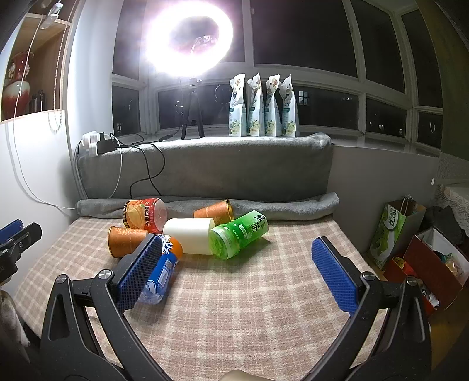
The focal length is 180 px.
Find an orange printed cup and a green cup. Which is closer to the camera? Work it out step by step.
Orange printed cup: at (220, 210), depth ≈ 38.7 cm
Green cup: at (227, 238), depth ≈ 30.7 cm
Compare the depths: 30.7 < 38.7
Closer: green cup
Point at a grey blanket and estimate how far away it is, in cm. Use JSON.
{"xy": [264, 168], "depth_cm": 46.1}
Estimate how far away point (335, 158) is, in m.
0.447
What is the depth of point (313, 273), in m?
0.276
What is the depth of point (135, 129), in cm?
105.6
